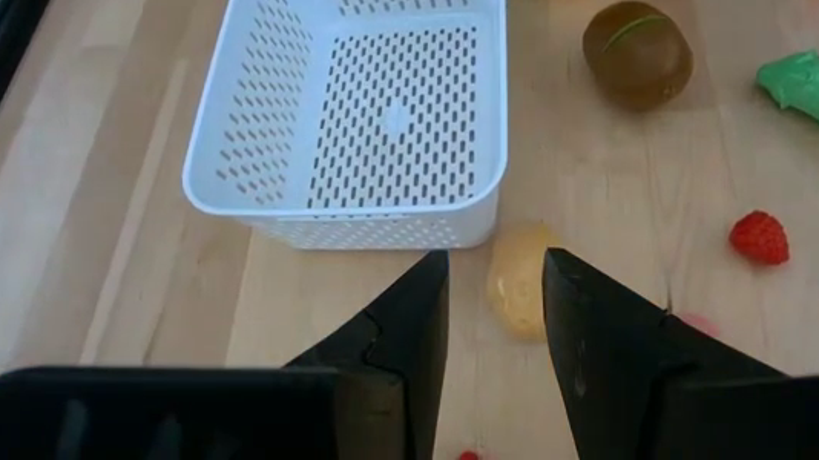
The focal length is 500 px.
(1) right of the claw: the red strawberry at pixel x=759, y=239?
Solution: Yep
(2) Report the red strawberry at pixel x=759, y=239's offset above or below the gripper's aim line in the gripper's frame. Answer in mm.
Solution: down 49
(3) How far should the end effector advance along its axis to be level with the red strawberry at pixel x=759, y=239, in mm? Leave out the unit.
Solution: 120
